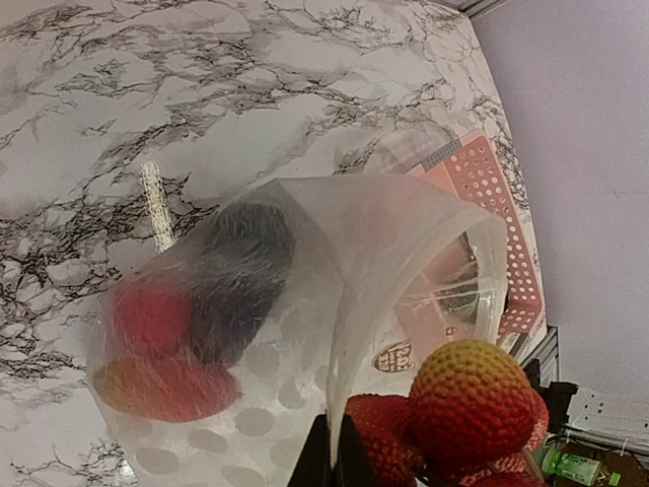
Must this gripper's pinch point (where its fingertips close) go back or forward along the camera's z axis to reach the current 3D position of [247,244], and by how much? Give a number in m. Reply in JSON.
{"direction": "forward", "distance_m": 0.205}

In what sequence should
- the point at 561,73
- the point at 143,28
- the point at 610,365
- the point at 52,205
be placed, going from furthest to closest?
the point at 610,365 → the point at 561,73 → the point at 143,28 → the point at 52,205

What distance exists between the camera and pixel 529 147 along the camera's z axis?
0.591 m

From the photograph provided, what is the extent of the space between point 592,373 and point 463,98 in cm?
64.5

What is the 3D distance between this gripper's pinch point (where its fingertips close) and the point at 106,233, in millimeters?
256

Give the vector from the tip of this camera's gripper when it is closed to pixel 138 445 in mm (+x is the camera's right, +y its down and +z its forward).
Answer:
(-174, 123, 148)

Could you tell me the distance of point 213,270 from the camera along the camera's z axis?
0.933 feet

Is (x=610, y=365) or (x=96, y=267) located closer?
(x=96, y=267)

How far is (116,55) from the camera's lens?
25.1cm

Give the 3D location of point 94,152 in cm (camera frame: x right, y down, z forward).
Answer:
(-20.8, -8.6, 24.4)

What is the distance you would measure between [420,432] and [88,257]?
28.1 centimetres

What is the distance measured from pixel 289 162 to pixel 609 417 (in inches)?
21.11

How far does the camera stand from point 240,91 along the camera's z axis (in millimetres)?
317

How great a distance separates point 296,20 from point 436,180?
27.9cm

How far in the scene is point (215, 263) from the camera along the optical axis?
0.287m

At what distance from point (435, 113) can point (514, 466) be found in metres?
0.485

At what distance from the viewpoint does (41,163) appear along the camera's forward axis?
21.7 centimetres

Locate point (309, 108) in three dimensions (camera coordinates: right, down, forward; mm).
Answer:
(-23, -157, 357)

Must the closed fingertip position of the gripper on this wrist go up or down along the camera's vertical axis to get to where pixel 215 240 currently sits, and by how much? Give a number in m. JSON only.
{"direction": "up", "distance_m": 0.061}

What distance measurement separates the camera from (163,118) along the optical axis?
27.7 cm

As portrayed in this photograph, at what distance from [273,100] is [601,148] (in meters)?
0.573

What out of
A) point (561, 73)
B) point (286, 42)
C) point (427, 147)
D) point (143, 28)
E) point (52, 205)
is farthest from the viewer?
point (561, 73)

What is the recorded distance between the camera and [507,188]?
1.330ft

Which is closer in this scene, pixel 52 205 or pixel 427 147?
pixel 52 205

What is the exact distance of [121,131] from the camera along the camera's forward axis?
0.256 meters

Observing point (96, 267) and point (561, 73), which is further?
point (561, 73)

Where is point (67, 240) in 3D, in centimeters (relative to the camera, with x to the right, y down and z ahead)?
(-22.2, -0.8, 23.0)
